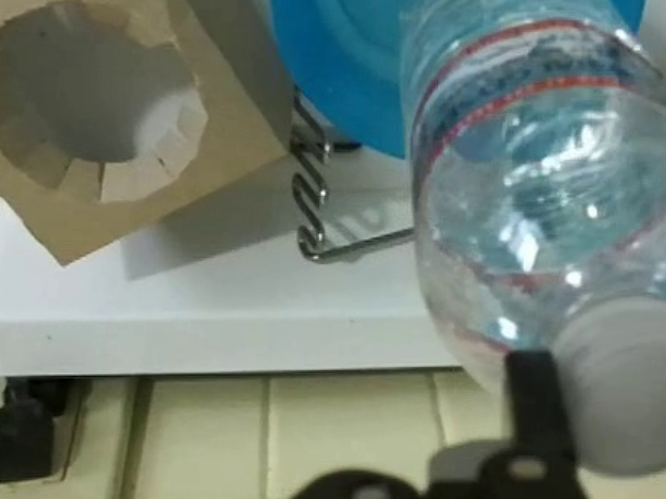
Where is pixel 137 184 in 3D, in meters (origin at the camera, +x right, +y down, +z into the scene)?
(-0.077, -0.025, 0.438)

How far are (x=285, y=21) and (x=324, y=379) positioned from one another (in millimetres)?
241

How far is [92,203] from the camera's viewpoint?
1.436ft

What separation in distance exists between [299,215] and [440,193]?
32.5 cm

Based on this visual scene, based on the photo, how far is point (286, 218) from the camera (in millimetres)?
518

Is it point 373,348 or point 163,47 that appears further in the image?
point 373,348

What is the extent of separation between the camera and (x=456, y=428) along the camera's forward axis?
0.503 m

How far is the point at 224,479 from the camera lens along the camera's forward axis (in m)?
0.481

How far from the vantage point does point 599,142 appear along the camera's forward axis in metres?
0.184

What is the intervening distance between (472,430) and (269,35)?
0.204 m

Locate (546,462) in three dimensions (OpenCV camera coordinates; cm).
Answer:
(2.6, 2.6, 12.5)

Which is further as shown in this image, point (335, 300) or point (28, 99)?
point (335, 300)

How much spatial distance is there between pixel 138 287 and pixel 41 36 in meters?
0.121

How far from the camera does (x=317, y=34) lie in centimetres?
35.4

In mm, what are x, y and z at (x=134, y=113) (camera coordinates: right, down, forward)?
(-82, -56, 460)

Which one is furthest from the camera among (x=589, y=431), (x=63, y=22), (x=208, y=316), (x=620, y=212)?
(x=208, y=316)

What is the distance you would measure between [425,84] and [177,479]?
298 millimetres

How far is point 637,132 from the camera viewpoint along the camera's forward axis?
0.185 m

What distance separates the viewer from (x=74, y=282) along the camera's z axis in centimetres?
49.9

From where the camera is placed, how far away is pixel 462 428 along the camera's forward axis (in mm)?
503

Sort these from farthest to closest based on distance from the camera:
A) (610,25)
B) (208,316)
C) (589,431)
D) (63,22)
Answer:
1. (208,316)
2. (63,22)
3. (610,25)
4. (589,431)

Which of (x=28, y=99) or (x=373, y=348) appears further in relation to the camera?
(x=373, y=348)

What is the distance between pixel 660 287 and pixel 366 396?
364 millimetres
